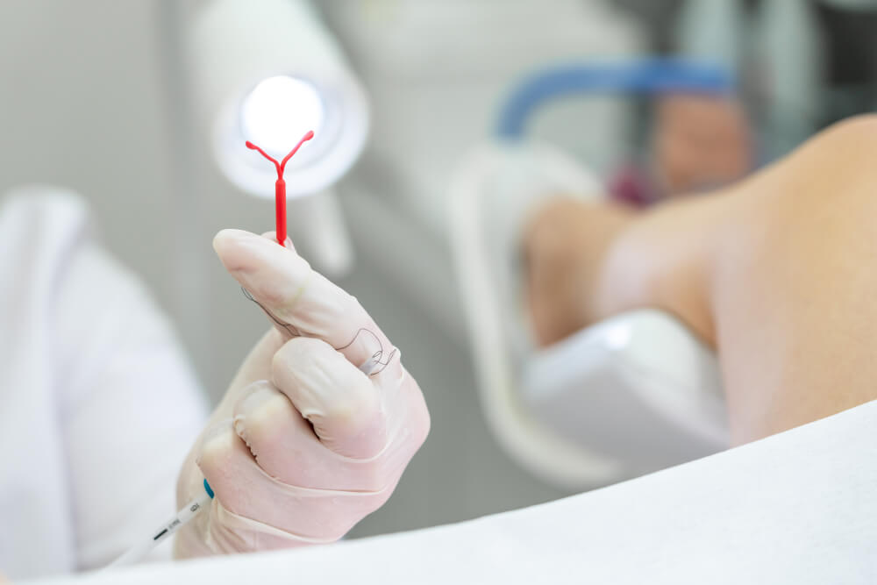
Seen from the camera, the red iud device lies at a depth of 45.5 centimetres.
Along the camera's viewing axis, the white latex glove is 44.0 centimetres out.
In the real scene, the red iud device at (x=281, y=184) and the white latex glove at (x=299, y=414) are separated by 8.2 centimetres, point to point.
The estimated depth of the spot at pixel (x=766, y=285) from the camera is 55.7 centimetres.
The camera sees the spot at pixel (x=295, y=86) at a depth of 57.8 centimetres.
